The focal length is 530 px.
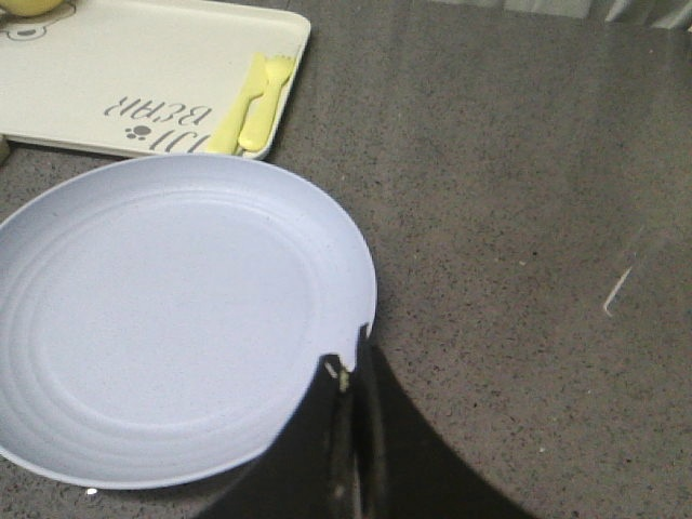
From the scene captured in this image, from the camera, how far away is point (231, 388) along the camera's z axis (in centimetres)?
28.7

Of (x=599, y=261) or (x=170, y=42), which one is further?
(x=170, y=42)

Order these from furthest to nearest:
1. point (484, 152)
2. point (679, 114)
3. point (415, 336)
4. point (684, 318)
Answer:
point (679, 114) > point (484, 152) > point (684, 318) > point (415, 336)

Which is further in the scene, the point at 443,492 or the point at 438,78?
the point at 438,78

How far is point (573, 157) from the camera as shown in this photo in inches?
17.88

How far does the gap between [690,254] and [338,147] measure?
27.2 cm

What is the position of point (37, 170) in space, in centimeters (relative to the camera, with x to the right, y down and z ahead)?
(-22.4, -5.6, 39.5)

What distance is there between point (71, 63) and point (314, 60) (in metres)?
0.223

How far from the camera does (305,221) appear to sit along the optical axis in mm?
359

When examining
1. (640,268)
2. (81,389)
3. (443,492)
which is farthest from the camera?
(640,268)

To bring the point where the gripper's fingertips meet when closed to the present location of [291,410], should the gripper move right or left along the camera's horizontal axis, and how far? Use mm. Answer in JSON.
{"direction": "left", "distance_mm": 29}

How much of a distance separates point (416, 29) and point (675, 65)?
280 millimetres

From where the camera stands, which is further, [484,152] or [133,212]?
[484,152]

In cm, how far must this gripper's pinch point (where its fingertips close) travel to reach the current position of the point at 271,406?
17.3

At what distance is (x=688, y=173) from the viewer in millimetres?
450

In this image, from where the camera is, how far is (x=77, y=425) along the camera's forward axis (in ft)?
0.879

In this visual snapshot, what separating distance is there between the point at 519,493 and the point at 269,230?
0.214 metres

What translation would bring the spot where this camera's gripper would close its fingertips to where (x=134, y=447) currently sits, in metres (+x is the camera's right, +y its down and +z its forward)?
(-0.104, 0.065, 0.144)

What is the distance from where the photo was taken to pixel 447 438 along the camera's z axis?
278 millimetres

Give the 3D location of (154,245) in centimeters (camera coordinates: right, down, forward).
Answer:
(-12.4, -0.1, 35.1)

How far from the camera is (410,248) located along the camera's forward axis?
370 mm

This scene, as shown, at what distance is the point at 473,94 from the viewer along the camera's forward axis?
0.509 meters

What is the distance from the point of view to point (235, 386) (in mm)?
288

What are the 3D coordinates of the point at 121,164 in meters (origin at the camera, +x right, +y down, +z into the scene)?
(-0.148, -0.055, 0.359)

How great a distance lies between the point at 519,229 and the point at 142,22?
431 millimetres

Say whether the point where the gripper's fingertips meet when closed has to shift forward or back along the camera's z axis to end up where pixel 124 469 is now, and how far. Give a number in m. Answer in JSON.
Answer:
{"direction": "forward", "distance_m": 0.128}

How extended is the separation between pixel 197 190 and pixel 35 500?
0.205 metres
